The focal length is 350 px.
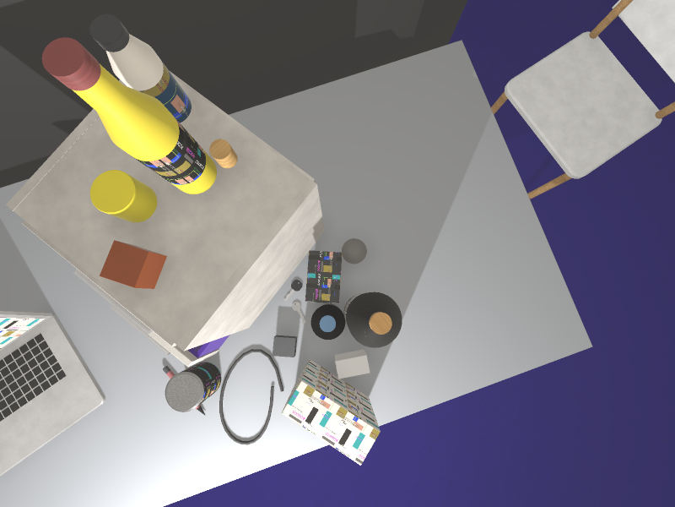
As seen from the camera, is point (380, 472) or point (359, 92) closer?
point (359, 92)

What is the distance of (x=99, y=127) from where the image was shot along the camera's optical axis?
1.580 ft

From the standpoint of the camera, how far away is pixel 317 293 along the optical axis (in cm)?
62.7

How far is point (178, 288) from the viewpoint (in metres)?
0.455

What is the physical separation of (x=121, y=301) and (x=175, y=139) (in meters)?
0.247

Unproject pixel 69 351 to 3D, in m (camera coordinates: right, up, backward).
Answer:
(-0.587, -0.215, -0.760)

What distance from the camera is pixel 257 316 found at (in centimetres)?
78.1

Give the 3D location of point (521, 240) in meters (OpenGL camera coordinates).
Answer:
(0.430, 0.031, -0.809)

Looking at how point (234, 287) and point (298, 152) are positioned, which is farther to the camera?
point (298, 152)

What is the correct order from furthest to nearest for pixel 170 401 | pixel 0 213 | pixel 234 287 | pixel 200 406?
pixel 0 213
pixel 200 406
pixel 170 401
pixel 234 287

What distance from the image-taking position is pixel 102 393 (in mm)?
758

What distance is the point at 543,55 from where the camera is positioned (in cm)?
178.6

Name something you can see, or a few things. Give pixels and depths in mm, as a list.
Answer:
- bottle (374, 318): 478 mm
- cylinder (223, 153): 444 mm
- block (132, 265): 413 mm

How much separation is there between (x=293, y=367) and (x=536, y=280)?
1.930 feet

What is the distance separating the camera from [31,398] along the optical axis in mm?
746

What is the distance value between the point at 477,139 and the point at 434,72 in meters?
0.201

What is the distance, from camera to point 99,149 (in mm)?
477

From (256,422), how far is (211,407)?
0.103 m
